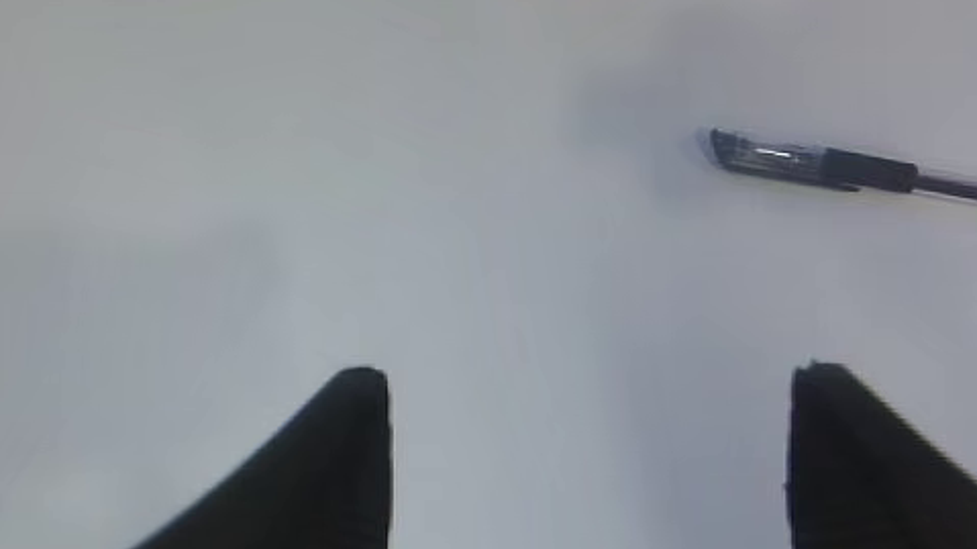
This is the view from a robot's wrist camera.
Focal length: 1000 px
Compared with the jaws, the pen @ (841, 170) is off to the right.
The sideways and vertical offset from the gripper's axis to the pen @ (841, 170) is 0.085 m to the right and 0.045 m down.
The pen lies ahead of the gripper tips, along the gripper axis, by 0.207 m.
